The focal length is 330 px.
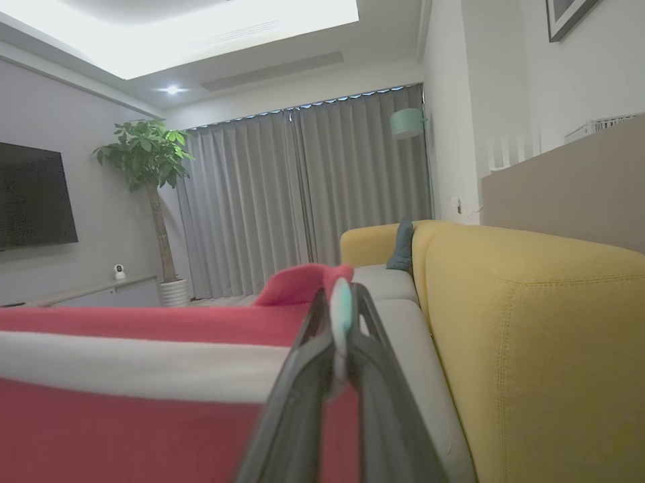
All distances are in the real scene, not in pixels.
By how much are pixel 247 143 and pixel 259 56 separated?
0.953 m

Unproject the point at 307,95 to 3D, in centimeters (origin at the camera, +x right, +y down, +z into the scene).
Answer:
(-16.1, -160.8, 379.6)

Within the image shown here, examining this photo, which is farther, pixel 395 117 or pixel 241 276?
pixel 241 276

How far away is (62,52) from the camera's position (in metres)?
2.764

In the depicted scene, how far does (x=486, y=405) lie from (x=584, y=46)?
131.4 centimetres

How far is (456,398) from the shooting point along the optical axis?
0.721 meters

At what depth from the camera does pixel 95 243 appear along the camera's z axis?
2982 mm

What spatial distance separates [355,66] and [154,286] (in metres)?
3.033

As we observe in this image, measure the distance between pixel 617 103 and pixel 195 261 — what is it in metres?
4.173

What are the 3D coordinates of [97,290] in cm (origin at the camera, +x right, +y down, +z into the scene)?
(-166.9, 36.3, 248.6)

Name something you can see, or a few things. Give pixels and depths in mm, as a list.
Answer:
- cushion (402, 244): 2341 mm
- plant (145, 154): 3268 mm
- lamp shade (407, 123): 3056 mm
- curtains (298, 195): 3894 mm

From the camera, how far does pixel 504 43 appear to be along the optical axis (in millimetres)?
1618

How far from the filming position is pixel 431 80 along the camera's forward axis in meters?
2.881

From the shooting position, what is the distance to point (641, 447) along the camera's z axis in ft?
1.306

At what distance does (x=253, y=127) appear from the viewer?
3.966m

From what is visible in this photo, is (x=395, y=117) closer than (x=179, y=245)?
Yes

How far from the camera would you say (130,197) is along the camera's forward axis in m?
3.441

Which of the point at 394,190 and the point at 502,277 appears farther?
the point at 394,190
